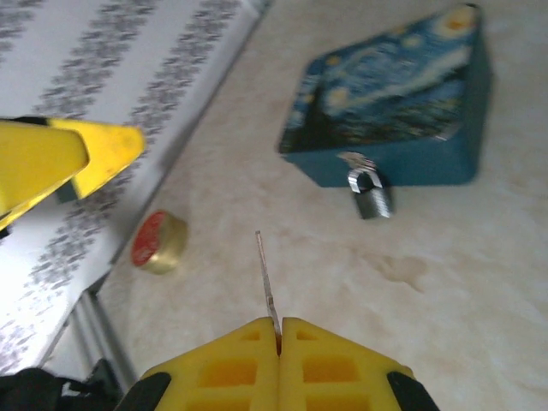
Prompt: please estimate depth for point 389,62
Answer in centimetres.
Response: 29.5 centimetres

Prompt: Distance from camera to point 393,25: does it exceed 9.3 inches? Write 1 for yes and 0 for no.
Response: 1

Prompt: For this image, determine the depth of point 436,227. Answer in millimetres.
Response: 283 millimetres

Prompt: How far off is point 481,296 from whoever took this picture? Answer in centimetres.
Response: 24.0 centimetres

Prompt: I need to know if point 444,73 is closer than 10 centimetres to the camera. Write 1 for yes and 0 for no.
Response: 0

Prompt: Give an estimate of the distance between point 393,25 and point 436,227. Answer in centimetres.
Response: 29.3 centimetres

